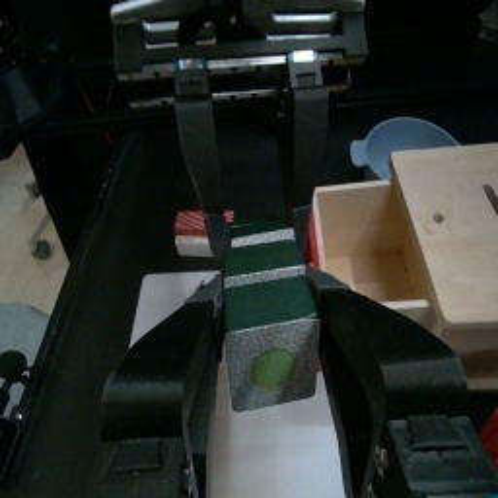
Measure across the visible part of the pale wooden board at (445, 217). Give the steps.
Actual size ≈ 15.1 cm
Edge pixels: (445, 148), (445, 321)
Size in the image = 321 - 148 = 173 px
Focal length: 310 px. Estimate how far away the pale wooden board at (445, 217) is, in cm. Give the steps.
Distance = focal length · actual size / size in the image = 310 · 15.1 / 173 = 27.1 cm
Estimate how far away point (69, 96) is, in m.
0.62
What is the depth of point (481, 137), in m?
0.47
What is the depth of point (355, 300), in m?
0.11
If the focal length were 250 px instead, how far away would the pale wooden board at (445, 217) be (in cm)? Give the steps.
Distance = focal length · actual size / size in the image = 250 · 15.1 / 173 = 21.8 cm
